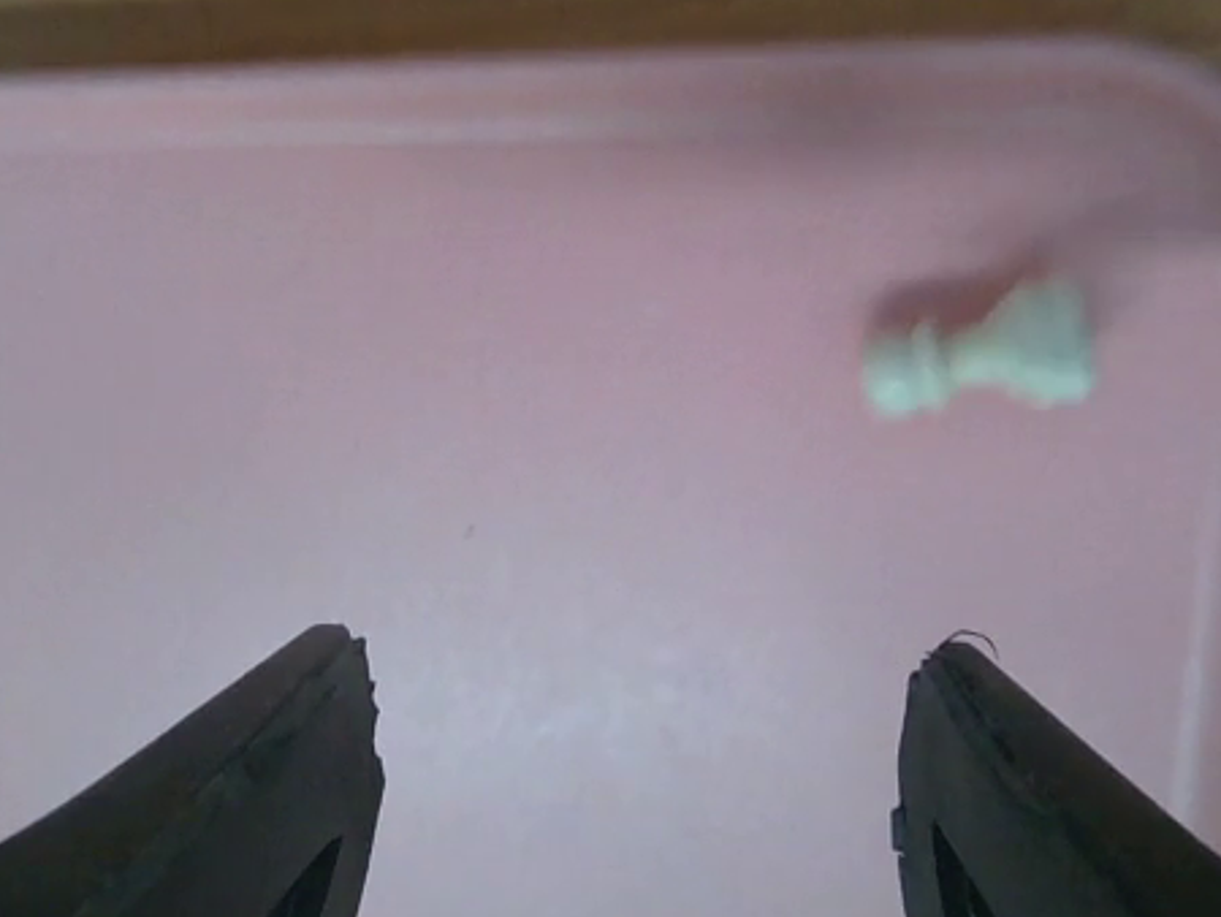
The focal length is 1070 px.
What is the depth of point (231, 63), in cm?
15.0
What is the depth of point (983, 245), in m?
0.138
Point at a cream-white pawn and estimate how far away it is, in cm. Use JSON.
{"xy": [1029, 348], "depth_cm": 14.0}
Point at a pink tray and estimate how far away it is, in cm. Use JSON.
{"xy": [457, 362], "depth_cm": 15.4}
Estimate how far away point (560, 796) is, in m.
0.169
